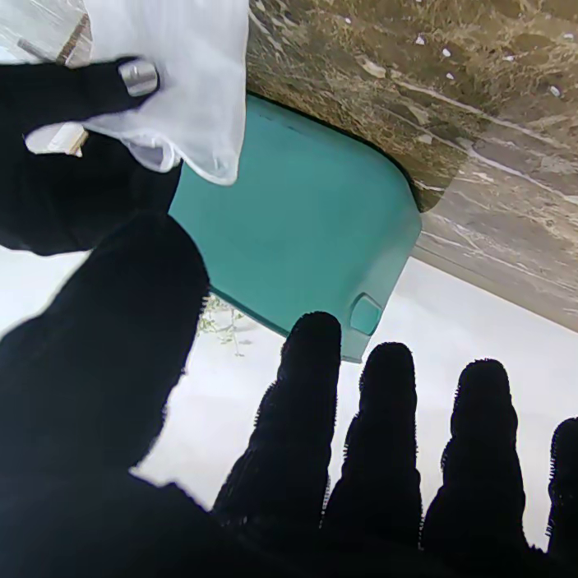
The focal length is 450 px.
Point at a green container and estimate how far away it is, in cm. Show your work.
Position in the image: (303, 233)
Opposite edges: (250, 315), (334, 131)
Size in the image = sqrt((334 - 250)^2 + (315 - 131)^2) = 202 px
True size ≈ 14.6 cm
Distance from the camera = focal length * true size / size in the image = 450 * 14.6 / 202 = 32.5 cm
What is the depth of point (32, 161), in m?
0.20
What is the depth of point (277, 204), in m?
0.33
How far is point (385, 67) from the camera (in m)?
0.23
